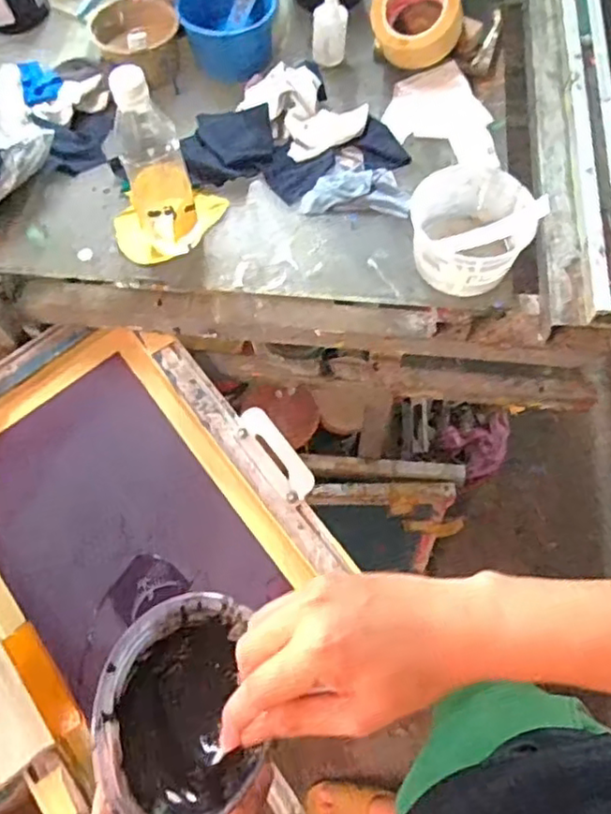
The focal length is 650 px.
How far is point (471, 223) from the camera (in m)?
0.66
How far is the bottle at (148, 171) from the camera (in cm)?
67.3
